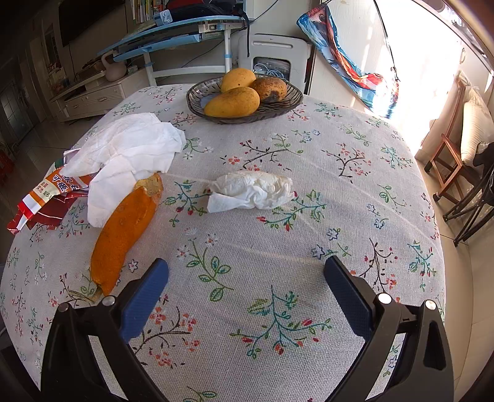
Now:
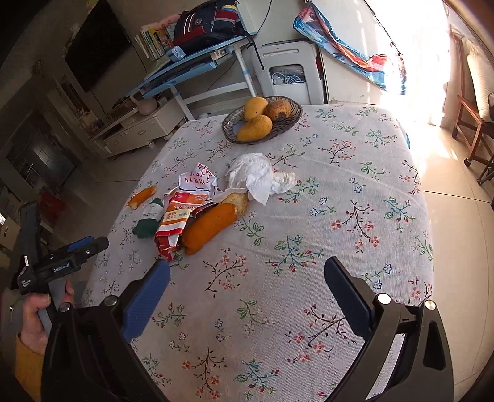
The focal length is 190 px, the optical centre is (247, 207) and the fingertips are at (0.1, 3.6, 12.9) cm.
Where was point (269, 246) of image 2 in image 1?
[239, 305]
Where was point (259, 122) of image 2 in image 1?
[244, 94]
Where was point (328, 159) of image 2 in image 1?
[336, 168]
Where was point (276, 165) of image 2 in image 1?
[259, 161]
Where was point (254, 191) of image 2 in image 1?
[222, 200]
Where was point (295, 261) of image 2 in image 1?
[285, 336]
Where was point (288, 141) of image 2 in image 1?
[278, 131]
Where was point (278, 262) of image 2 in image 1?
[255, 336]
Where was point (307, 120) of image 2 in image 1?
[305, 111]
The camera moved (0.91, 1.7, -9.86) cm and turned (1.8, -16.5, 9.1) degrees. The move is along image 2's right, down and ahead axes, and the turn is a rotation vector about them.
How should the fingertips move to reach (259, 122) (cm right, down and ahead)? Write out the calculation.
In image 1: (244, 94)
Lens distortion: too large to triangulate
Depth ~ 27.2 cm
Right of the camera ~ 1.9 cm
Down from the camera ~ -13.2 cm
Offset = (right, down, depth) - fingertips = (1.9, -13.2, 27.2) - (0.1, 3.6, 12.9) = (1.8, -16.8, 14.3) cm
Would the fingertips close on that exact spot? no
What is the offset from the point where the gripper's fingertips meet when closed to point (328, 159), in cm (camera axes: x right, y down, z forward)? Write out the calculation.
In image 1: (336, 168)
Lens distortion: small
Without the rotation = (336, 168) rotated by (-1.8, 16.5, -9.1) degrees = (405, 146)
Shift in x = 405 - 328 = 77 px
Pixels from centre = 405 - 247 = 158 px
Depth = (focal length * move right - pixels from centre * move ahead) / shift = (190 * 0.91 - 158 * (-9.86)) / 77 = (172.9 - (-1557.88)) / 77 = 1730.78 / 77 = 22.5 cm
Right of the camera ~ 10.5 cm
Down from the camera ~ -6.3 cm
Offset = (right, down, depth) - fingertips = (10.5, -6.3, 22.5) - (0.1, 3.6, 12.9) = (10.4, -9.9, 9.6) cm
Would the fingertips close on that exact spot? no
